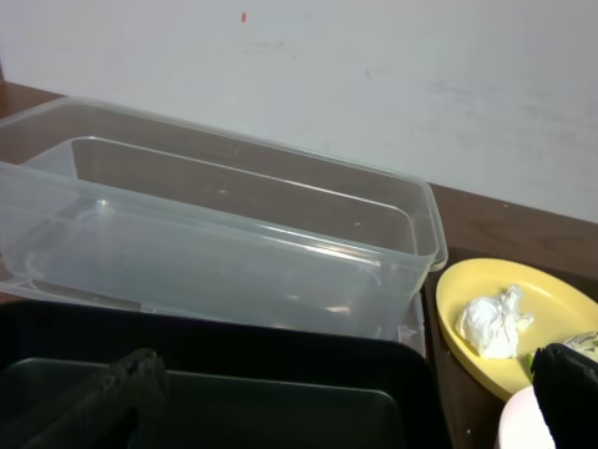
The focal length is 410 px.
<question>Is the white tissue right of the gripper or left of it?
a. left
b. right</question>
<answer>b. right</answer>
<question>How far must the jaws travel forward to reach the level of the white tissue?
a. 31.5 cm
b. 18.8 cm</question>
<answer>b. 18.8 cm</answer>
